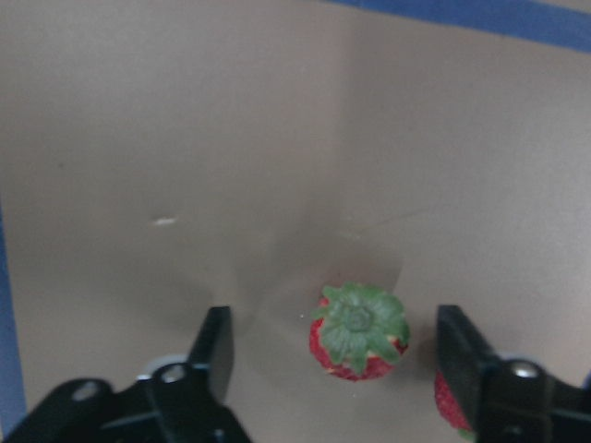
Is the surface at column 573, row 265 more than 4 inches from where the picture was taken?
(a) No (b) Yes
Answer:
b
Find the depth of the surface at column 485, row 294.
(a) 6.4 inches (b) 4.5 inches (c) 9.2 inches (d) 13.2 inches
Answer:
a
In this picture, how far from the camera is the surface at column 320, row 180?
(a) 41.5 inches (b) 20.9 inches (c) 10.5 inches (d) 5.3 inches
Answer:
d
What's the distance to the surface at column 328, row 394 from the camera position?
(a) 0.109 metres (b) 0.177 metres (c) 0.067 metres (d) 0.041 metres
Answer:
b
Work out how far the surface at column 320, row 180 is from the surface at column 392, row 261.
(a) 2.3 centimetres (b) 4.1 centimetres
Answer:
b
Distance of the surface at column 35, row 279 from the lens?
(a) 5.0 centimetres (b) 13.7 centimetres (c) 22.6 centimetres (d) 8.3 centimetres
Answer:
b
